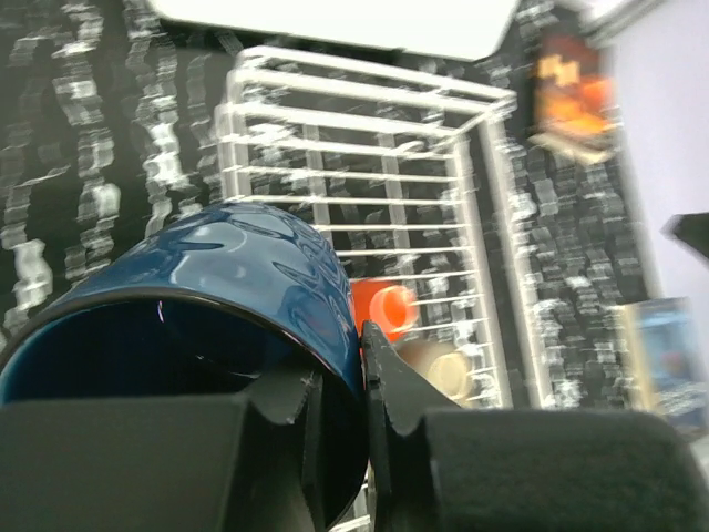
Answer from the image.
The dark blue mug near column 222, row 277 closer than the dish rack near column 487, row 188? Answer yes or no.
Yes
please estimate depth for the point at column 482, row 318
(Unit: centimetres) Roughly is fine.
Depth: 52 centimetres.
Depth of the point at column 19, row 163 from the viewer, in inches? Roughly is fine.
It's 14 inches away.
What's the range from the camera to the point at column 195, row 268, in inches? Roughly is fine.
Approximately 4 inches.
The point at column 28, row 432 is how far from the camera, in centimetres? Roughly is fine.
Maybe 3 centimetres.
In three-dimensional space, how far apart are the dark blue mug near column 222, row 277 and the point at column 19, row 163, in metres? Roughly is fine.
0.36 metres or so.
